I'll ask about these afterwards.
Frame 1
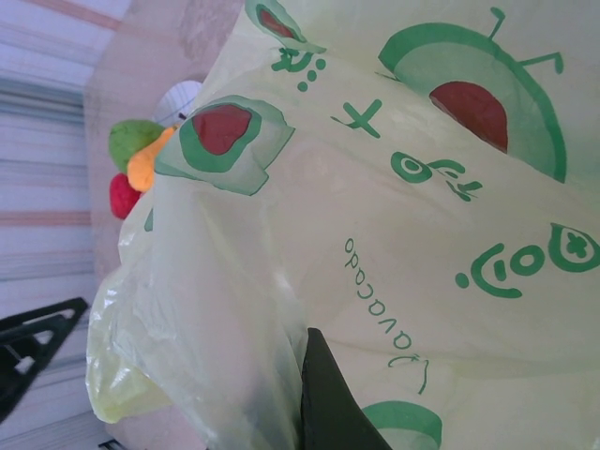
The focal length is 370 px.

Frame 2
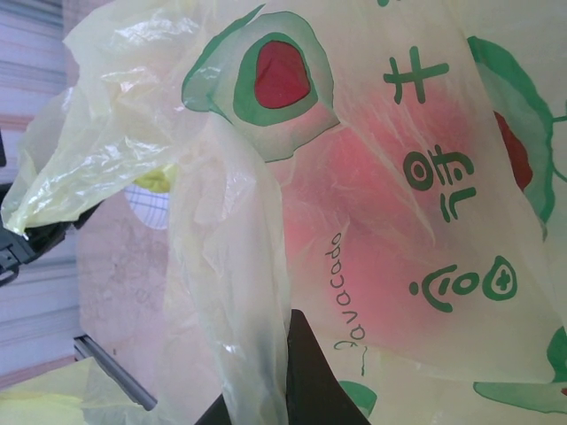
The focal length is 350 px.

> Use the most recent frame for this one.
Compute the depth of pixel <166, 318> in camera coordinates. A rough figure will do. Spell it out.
forty-two centimetres
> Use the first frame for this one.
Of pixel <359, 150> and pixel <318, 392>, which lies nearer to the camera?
pixel <318, 392>
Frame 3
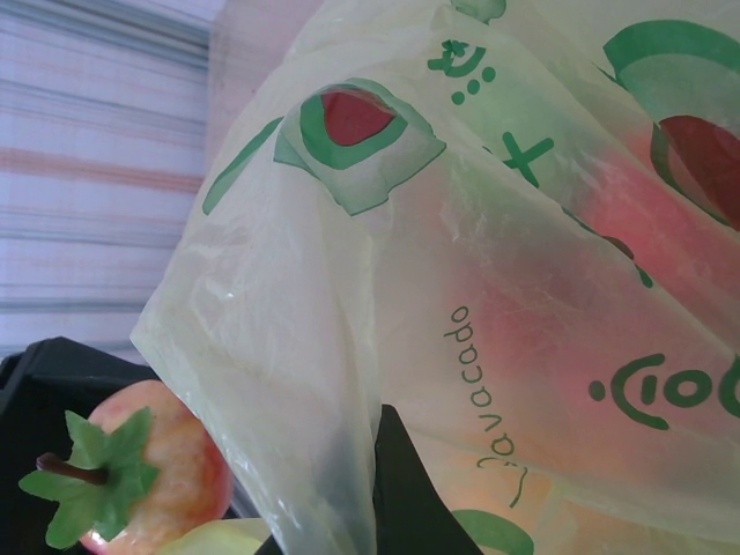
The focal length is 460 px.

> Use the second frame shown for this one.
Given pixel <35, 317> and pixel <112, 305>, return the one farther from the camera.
pixel <35, 317>
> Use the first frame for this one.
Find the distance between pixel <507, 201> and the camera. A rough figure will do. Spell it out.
eighteen centimetres
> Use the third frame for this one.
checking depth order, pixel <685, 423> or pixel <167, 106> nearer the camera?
pixel <685, 423>
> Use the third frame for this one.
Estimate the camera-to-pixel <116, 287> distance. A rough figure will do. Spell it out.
seventy-seven centimetres
